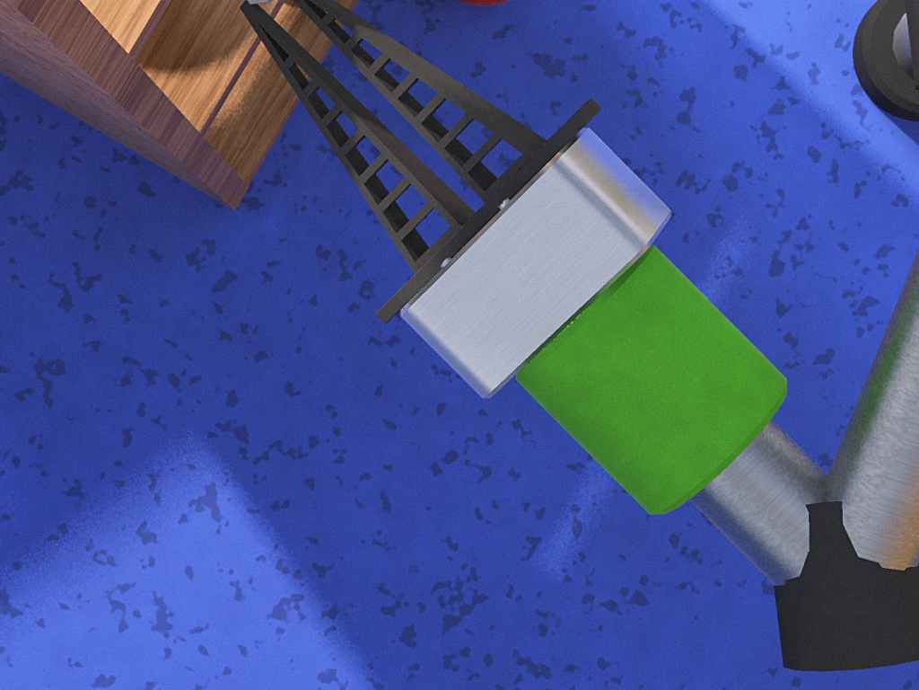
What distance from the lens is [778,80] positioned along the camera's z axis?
3.785 feet

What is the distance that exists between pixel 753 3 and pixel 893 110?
9.9cm

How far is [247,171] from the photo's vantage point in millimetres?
1136

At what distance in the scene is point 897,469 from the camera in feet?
2.474

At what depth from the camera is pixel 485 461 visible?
1146 millimetres

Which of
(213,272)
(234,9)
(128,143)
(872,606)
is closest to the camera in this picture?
(872,606)

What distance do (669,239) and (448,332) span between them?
393 mm

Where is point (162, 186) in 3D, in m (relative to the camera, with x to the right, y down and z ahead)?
(-0.167, -0.089, 1.151)

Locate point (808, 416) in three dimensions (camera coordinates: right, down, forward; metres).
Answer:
(0.195, 0.040, 1.147)

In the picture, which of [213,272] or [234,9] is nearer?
[234,9]

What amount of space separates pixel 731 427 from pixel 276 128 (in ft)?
1.492

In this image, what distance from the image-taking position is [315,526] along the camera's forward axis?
3.755 ft

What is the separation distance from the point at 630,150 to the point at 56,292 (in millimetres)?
332

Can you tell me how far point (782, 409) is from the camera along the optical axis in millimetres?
1147

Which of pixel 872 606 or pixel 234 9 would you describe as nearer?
pixel 872 606

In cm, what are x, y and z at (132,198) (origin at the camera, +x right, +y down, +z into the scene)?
(-18.4, -8.3, 115.1)

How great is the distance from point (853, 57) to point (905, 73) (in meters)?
0.038

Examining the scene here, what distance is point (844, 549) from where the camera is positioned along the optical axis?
2.524 ft

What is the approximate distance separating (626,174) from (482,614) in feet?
1.389

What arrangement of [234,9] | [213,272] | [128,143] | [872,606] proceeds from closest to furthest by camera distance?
1. [872,606]
2. [234,9]
3. [128,143]
4. [213,272]

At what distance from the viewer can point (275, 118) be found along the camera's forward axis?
3.730 feet

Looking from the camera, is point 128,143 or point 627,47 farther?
point 627,47

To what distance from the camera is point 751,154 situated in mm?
1152
